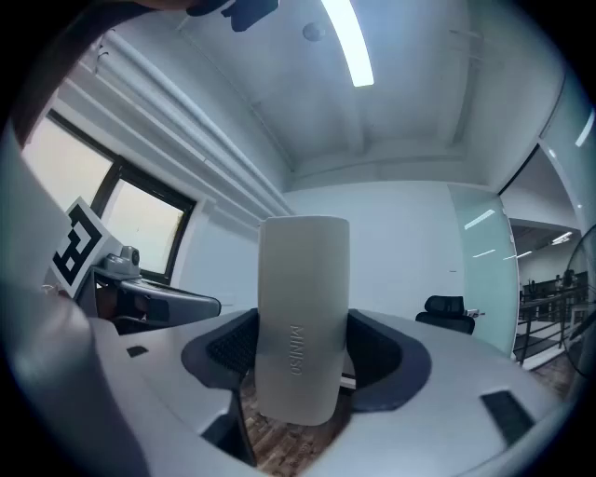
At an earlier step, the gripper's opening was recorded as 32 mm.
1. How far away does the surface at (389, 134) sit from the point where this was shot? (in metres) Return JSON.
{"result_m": 1.88}
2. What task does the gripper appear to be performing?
Grasping and holding a pale, rounded object.
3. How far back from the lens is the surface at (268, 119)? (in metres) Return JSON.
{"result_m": 1.93}
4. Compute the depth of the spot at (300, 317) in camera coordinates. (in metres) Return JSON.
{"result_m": 0.08}
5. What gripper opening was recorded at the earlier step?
32 mm.
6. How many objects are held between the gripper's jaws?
There is one object held between the jaws.
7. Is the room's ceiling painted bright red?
No, the ceiling is not bright red.
